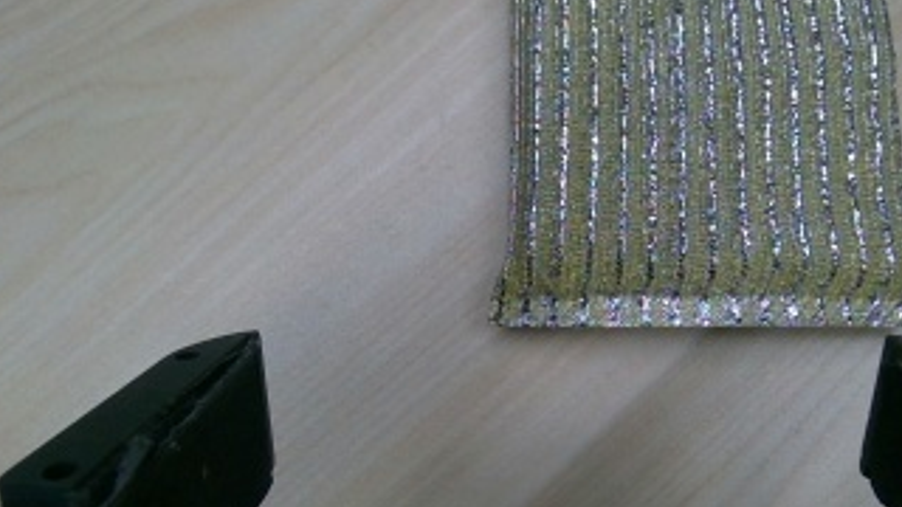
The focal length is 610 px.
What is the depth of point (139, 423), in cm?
6.5
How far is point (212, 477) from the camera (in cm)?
7.5
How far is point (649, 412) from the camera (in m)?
0.139
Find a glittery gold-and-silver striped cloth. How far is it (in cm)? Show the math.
Pixel: (711, 215)
Opposite edges: (514, 154), (900, 154)
Size in pixels = 900 - 514 = 386 px
Actual size ~ 9.3 cm
Depth = focal length * actual size / size in pixels = 610 * 9.3 / 386 = 14.7 cm
